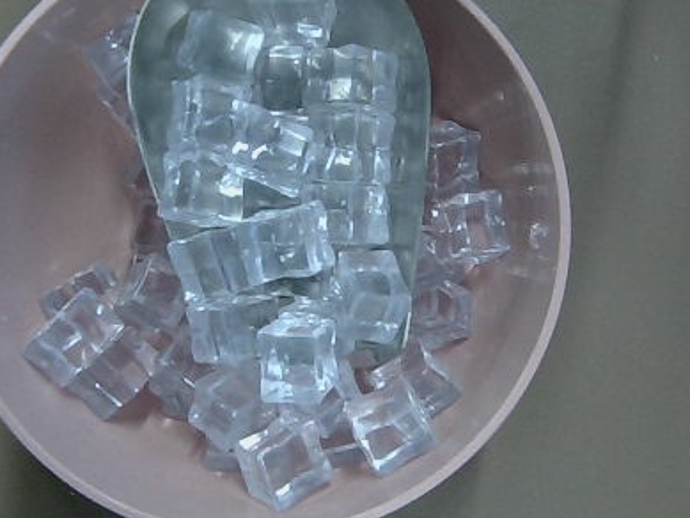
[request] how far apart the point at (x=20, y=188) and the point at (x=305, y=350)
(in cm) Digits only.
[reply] 12.1
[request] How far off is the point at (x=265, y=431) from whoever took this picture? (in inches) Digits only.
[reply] 10.8
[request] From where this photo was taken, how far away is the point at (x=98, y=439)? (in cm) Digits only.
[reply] 28.3
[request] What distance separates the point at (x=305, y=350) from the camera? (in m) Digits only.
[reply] 0.260
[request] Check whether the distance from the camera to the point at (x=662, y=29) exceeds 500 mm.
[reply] No.
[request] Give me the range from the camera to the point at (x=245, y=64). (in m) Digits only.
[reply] 0.274
